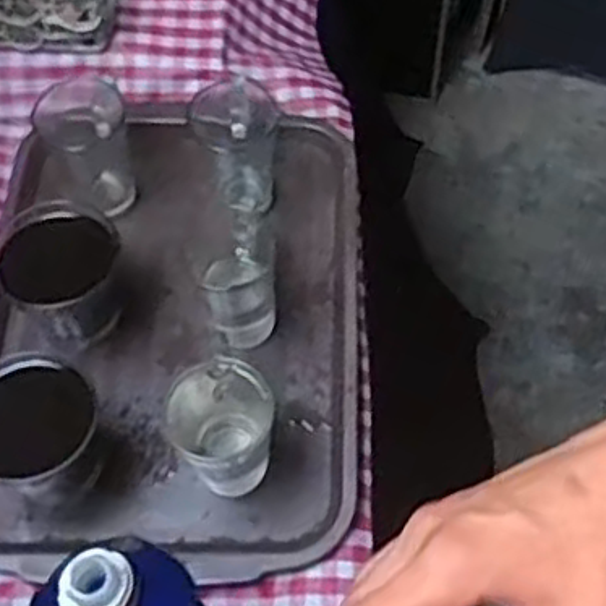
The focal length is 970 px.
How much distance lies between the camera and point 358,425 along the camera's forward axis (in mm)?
765

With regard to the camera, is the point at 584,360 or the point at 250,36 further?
the point at 584,360

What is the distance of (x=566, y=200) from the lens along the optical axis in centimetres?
165.7

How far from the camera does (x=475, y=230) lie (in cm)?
159.9

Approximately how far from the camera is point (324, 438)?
2.495ft

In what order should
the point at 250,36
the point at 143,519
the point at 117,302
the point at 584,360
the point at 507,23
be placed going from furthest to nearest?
the point at 507,23 > the point at 584,360 > the point at 250,36 > the point at 117,302 > the point at 143,519

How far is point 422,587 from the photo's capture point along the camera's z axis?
1.142 feet

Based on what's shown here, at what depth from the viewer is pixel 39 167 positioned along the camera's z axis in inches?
33.72

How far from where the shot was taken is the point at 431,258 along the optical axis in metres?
1.56

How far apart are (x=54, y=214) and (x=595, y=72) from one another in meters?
1.26

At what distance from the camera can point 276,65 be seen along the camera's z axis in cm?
93.6

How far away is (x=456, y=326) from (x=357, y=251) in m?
0.71

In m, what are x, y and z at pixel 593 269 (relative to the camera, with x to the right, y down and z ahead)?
(0.489, -0.056, 1.589)

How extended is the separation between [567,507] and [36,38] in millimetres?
692

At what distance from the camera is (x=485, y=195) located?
64.86 inches

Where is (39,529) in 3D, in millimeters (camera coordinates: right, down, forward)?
(-187, 162, 725)

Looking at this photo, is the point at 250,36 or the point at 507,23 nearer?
the point at 250,36

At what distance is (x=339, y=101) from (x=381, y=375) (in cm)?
59.6

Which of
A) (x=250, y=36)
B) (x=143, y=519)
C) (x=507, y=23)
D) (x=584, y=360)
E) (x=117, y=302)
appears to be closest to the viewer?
(x=143, y=519)

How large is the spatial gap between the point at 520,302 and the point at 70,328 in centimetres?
93.8

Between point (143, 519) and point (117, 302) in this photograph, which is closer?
point (143, 519)

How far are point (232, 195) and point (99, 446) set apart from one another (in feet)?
0.78

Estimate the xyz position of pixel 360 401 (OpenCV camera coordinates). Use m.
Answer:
(0.047, 0.078, 0.776)
